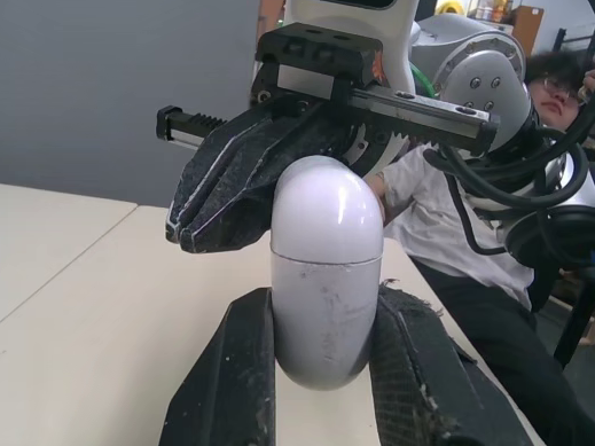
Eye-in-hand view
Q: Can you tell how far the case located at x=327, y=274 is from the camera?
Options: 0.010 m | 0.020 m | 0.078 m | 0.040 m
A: 0.078 m
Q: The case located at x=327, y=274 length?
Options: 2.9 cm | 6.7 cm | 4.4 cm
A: 4.4 cm
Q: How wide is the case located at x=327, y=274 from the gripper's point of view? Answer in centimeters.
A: 2.0 cm
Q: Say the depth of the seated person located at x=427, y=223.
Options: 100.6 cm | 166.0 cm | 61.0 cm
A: 100.6 cm
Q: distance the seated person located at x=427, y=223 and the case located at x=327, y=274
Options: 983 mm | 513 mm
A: 983 mm
